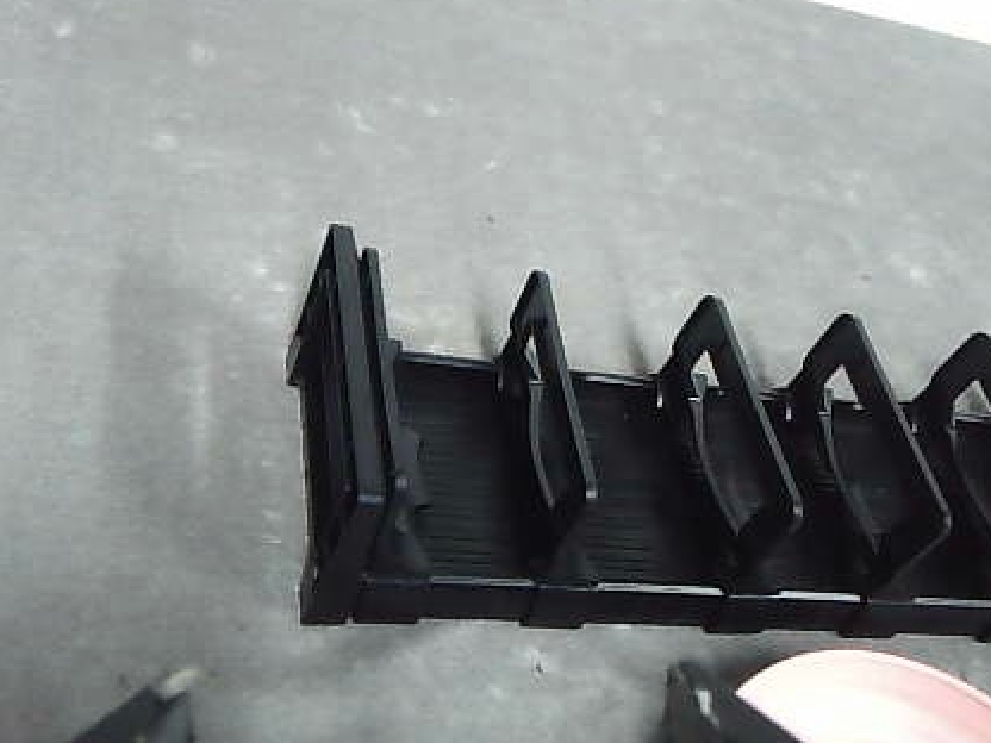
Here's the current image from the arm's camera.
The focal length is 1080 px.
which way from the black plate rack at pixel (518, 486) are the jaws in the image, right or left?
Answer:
left
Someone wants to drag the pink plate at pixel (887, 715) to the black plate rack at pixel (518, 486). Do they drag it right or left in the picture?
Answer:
left
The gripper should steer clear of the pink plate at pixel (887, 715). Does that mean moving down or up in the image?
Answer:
up
